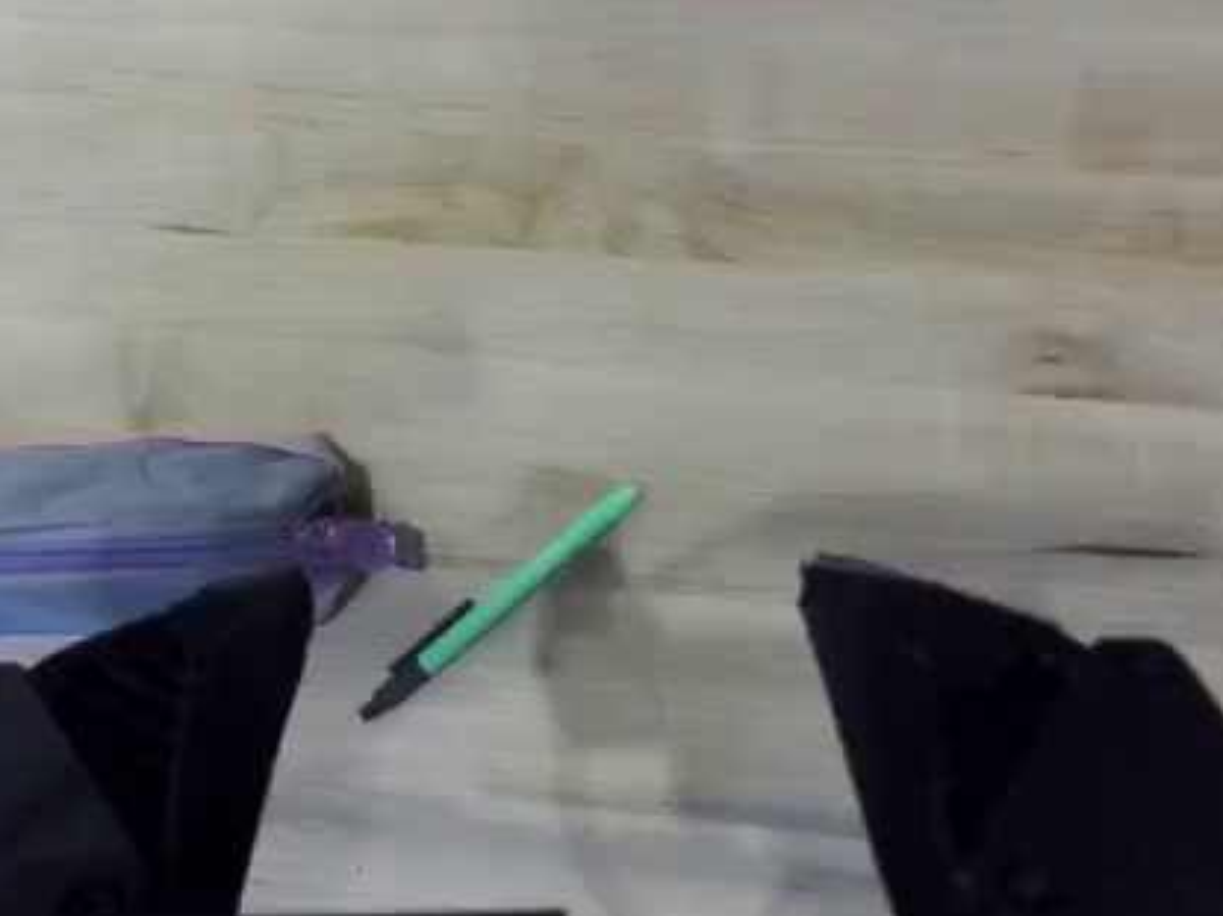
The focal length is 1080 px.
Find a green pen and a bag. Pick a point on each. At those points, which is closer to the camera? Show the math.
Green pen: at (481, 614), depth ≈ 43.7 cm
Bag: at (27, 540), depth ≈ 36.4 cm
Comparison: 36.4 < 43.7
Closer: bag
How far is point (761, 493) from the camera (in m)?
0.433
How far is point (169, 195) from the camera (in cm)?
47.2
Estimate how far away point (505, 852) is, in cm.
43.7
